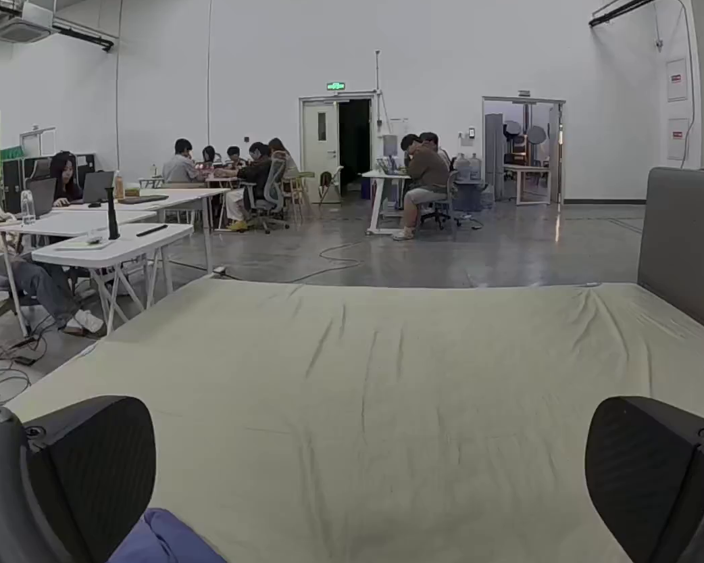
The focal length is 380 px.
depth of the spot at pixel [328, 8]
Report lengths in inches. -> Depth: 240.4 in.
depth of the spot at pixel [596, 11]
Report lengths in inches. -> Depth: 208.8 in.
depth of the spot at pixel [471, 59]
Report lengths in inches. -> Depth: 241.2 in.
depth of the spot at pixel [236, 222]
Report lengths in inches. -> Depth: 195.2 in.
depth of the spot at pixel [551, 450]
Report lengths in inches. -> Depth: 25.6 in.
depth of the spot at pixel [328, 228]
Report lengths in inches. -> Depth: 205.0 in.
